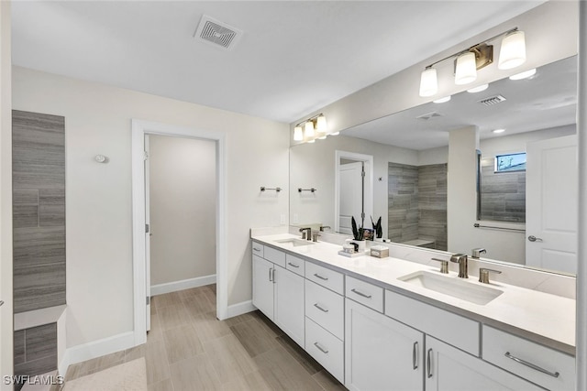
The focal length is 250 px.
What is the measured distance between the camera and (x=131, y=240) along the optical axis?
7.61 feet

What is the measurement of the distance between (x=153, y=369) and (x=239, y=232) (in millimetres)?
1436

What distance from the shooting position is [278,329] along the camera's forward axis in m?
2.63

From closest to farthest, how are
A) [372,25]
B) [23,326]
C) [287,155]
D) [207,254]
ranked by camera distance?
[372,25]
[23,326]
[287,155]
[207,254]

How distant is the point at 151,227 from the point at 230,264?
1.46m

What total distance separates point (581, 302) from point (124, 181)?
9.09 ft

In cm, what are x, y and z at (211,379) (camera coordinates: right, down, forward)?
(-63, 142, 191)

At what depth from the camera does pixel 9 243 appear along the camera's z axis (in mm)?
1221

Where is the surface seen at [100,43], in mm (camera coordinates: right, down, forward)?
(-1267, -999, 1634)

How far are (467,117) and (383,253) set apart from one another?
114 centimetres

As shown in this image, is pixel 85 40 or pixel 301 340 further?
pixel 301 340

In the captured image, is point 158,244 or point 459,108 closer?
point 459,108

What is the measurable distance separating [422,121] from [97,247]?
2876mm

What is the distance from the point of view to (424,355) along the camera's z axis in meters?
1.27

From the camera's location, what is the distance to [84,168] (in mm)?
2123

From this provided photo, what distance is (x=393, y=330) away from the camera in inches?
55.4

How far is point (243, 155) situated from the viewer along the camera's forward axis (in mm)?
2959

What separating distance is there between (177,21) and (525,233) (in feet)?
7.63

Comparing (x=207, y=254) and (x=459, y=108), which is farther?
(x=207, y=254)

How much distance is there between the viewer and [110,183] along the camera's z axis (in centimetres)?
222

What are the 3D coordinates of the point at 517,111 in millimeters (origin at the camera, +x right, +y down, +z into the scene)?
(1297, -488, 1440)

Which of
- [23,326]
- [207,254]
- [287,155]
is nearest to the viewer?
[23,326]

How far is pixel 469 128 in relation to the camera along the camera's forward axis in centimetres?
165
